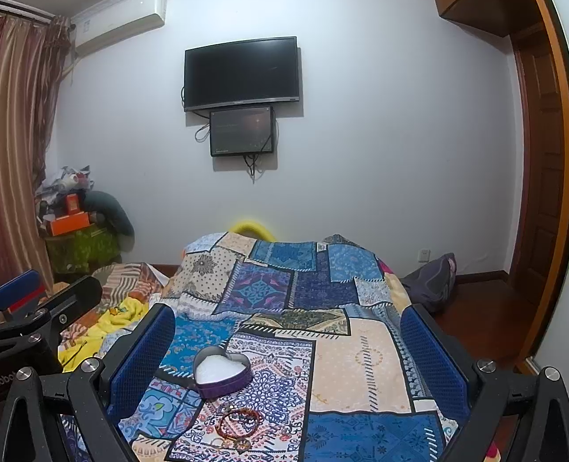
Less than 0.07 m from the camera: is that where the spot at (412, 315) is?
no

I want to know how far the spot at (73, 200) is from the camera. In metres, please. Reply in plain English.
The estimated depth of the spot at (73, 200) from the camera is 1.35 m.

Tell me the distance between the spot at (221, 120) and the spot at (204, 83). In metres, please. Reply in plain English.
Straight-line distance, the spot at (221, 120) to the spot at (204, 83): 0.28 m.

